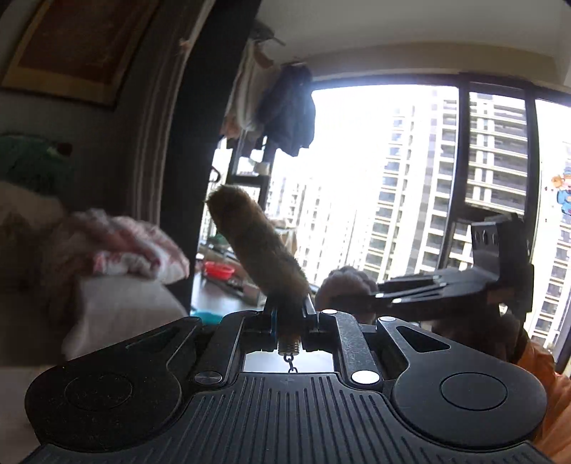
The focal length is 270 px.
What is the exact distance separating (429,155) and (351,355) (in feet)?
8.237

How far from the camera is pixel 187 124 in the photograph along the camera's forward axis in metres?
1.055

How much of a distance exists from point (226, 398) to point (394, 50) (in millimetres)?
2952

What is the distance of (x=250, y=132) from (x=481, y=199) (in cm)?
198.2

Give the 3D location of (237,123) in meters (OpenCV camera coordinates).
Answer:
(-0.349, -0.785, 1.735)

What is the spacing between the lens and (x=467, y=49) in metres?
1.592

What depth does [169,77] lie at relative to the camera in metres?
0.852

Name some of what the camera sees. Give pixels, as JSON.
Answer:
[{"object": "bright window", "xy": [410, 186]}, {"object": "brown striped furry tail keychain", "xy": [257, 246]}]

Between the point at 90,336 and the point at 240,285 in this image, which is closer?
the point at 90,336

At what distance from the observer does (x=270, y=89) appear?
187.8 centimetres

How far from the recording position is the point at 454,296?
0.186 metres

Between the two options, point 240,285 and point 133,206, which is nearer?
point 133,206

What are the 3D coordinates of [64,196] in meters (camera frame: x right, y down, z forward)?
(-0.903, -0.159, 0.791)

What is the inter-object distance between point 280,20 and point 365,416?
2757 millimetres

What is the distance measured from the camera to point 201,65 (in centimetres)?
105.2

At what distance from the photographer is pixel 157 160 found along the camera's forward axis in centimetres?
90.7

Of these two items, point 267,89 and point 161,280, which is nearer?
point 161,280

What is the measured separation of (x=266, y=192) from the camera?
3024 mm
